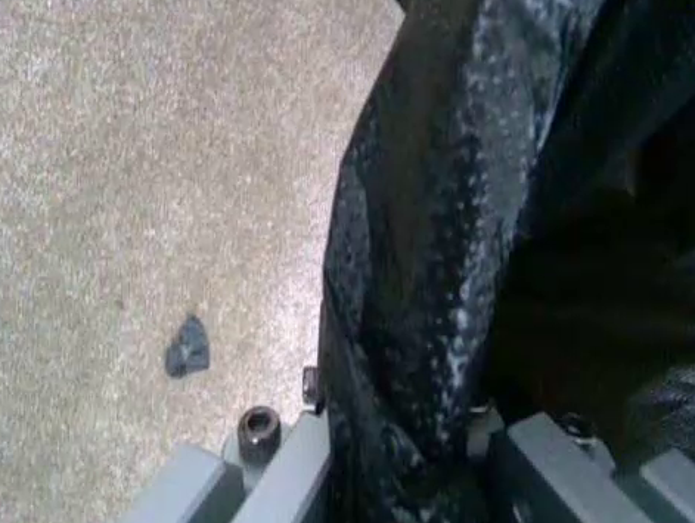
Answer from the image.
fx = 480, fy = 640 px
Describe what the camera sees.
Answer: A shiny black plastic bag fills much of the right side of the view, with its folds running down between the grey gripper fingers at the bottom. Behind it is a speckled beige surface. A small dark grey scrap lies on that surface to the left.
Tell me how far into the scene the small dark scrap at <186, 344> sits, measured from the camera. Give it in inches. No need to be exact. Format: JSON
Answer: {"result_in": 17}
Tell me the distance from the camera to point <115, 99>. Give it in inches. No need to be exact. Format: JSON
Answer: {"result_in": 14}
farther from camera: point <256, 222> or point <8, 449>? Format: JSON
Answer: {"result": "point <256, 222>"}
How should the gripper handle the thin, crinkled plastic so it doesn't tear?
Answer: Pinch several gathered folds and lift slowly
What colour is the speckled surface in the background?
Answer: Beige or light tan
